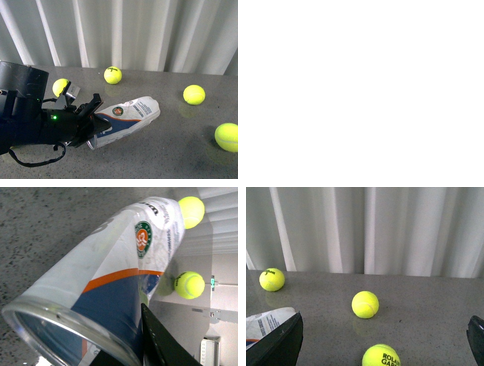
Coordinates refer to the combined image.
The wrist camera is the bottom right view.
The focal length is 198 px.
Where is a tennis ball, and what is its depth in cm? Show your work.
Position in the image: (380, 364)
Endpoints: (361, 365), (400, 365)
Apparent span = 400 - 361 = 39 px
Physical span: about 6.7 cm
Depth = focal length * physical span / apparent span = 198 * 6.7 / 39 = 34.0 cm
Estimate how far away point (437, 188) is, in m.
0.536
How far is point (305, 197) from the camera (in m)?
0.599
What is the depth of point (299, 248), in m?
0.674
